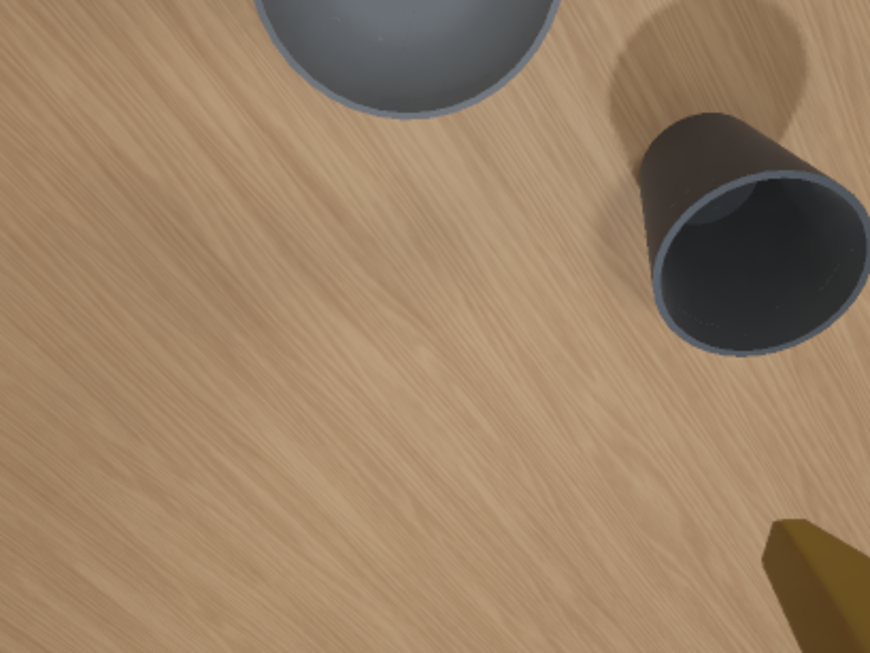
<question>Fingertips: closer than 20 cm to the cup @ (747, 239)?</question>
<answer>No</answer>
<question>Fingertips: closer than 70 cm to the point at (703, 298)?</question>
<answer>Yes</answer>
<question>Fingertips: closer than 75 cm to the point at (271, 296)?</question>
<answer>Yes</answer>
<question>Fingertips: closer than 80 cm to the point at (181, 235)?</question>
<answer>Yes</answer>
